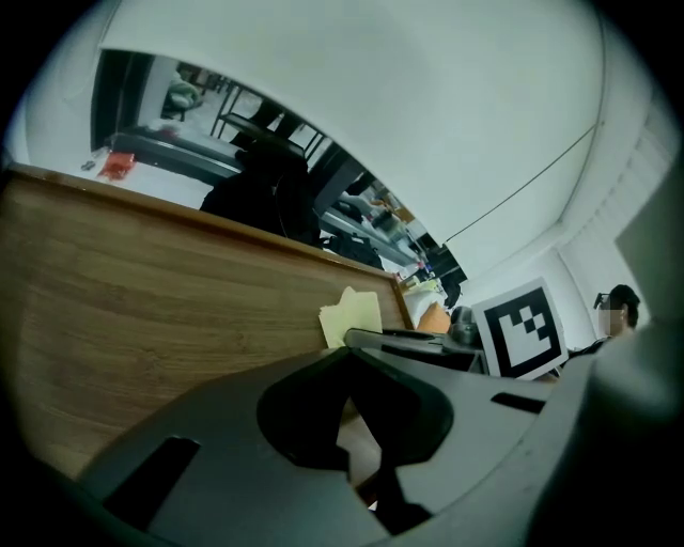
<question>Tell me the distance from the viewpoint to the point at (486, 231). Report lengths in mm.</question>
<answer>About 978 mm.</answer>
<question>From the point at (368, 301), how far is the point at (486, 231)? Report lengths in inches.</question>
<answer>About 53.4 in.</answer>
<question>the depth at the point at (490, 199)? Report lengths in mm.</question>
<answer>About 687 mm.</answer>
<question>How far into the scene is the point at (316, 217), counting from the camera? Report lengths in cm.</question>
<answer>About 62.9 cm.</answer>
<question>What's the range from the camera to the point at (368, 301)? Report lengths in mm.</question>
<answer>About 184 mm.</answer>
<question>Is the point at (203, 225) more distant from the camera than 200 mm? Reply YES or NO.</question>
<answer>NO.</answer>
